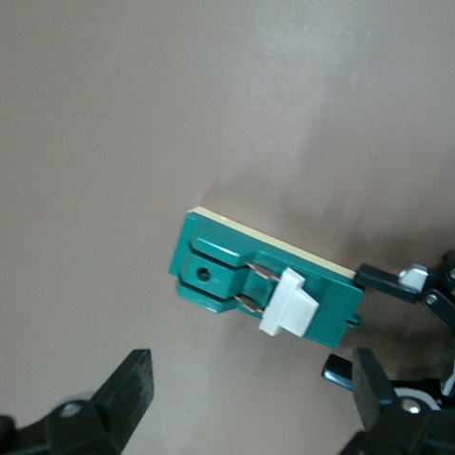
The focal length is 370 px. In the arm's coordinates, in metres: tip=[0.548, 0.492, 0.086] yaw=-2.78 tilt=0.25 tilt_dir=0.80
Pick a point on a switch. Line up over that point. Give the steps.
Switch: pixel (265, 281)
Where the gripper would land: (274, 317)
Offset right in the picture ≈ -0.008 m
Offset up in the picture ≈ 0.017 m
Picture right, in the arm's axes = (cos(yaw), sin(yaw)) = (cos(-2.78), sin(-2.78)) = (-0.935, -0.354)
Picture up, in the arm's axes = (-sin(yaw), cos(yaw)) = (0.354, -0.935)
Move = offset right × picture right + offset up × picture up = -0.008 × (-0.935, -0.354) + 0.017 × (0.354, -0.935) = (0.013, -0.013) m
Goal = tip + move = (0.548, 0.492) + (0.013, -0.013) = (0.561, 0.479) m
Distance to move = √(0.013² + (-0.013)²) = 0.018 m
Lined up before moving (within 0.02 m)? 0.018 < 0.02, so yes
